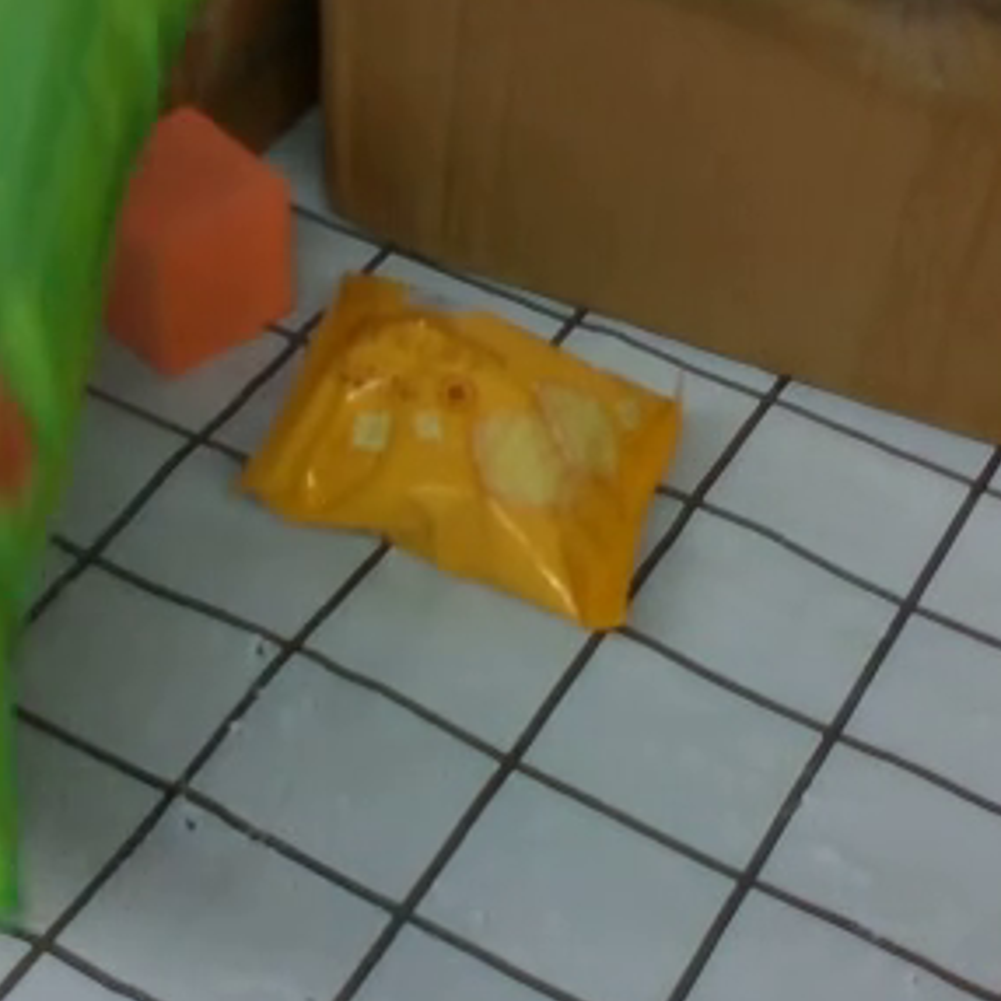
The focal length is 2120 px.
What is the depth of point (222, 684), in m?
0.393
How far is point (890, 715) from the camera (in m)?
0.397
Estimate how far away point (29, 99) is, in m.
0.301
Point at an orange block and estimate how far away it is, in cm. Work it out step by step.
Location: (201, 246)
Edge pixels: (189, 369), (226, 131)
Apparent span = √((226 − 189)² + (369 − 131)²) = 241 px
Real span ≈ 4.9 cm
Depth = focal length × real span ÷ apparent span = 2120 × 4.9 ÷ 241 = 43.1 cm
